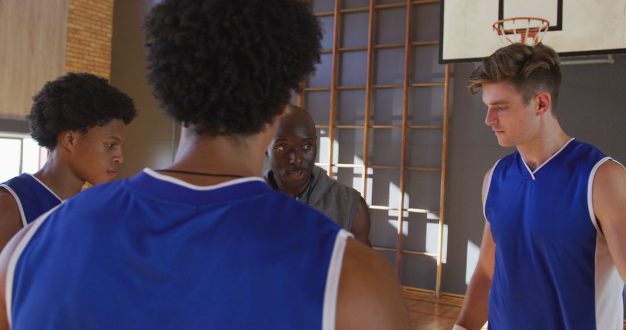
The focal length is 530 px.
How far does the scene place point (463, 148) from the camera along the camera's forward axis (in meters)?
6.32

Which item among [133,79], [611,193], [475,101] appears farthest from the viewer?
[133,79]

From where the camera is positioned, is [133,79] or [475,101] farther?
[133,79]

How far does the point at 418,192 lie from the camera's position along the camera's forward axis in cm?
655

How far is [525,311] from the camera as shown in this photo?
6.10 feet

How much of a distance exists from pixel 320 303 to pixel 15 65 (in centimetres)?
817

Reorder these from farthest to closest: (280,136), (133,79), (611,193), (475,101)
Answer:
(133,79)
(475,101)
(280,136)
(611,193)

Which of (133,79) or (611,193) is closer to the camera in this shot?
(611,193)

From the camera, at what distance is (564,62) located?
222 inches

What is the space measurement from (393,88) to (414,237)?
190cm

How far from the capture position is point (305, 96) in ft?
24.5

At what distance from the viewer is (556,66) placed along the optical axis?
6.51 ft

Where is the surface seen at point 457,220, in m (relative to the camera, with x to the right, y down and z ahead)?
(1.71, 0.66, 6.31)

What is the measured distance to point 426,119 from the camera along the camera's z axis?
6574 mm

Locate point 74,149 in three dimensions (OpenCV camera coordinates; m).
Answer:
(-0.95, -0.06, 2.13)

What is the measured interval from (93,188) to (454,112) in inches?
234

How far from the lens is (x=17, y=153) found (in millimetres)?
7672

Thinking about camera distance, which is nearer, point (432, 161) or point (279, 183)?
point (279, 183)

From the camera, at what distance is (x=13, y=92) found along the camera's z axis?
752 cm

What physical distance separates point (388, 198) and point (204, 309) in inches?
240

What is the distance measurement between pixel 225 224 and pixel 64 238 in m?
0.26

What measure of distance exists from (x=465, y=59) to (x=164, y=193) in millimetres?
4650

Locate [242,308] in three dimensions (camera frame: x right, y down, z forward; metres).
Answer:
(-0.10, 0.20, 0.74)
